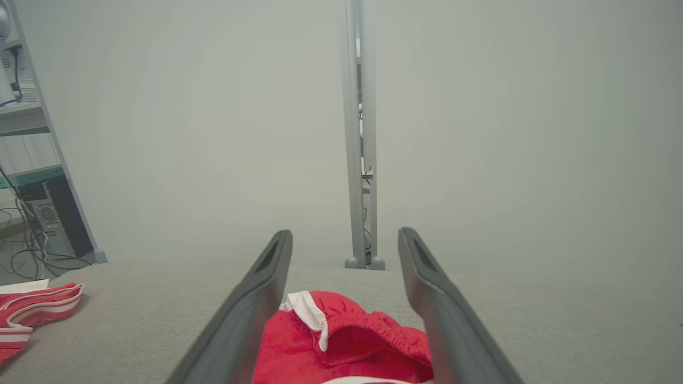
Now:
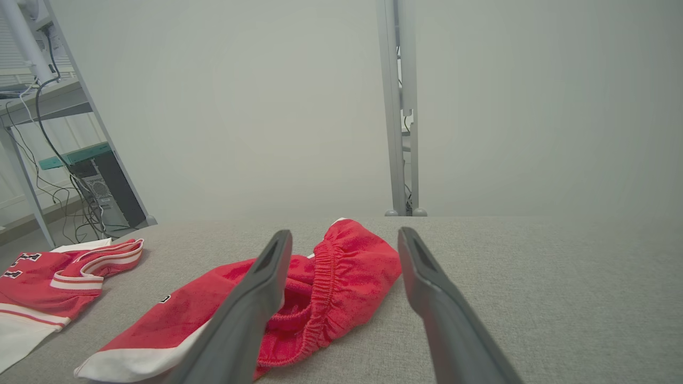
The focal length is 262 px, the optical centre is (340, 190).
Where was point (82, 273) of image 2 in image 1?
[9, 323]
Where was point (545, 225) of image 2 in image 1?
[482, 285]
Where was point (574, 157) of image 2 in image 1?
[516, 215]
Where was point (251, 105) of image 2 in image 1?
[218, 145]
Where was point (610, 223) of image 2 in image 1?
[539, 285]
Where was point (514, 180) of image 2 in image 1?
[464, 233]
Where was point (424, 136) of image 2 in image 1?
[383, 187]
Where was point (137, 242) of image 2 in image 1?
[77, 287]
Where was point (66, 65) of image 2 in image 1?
[30, 83]
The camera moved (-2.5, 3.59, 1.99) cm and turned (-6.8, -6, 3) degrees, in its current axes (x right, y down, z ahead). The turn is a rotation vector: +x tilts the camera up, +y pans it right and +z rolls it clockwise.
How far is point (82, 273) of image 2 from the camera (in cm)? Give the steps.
Same point in image 1: (9, 323)
Lens distortion: too large to triangulate
Estimated depth: about 32.9 cm
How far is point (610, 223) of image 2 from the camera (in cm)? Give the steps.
Same point in image 1: (539, 285)
Lens distortion: too large to triangulate
Estimated depth: about 33.0 cm
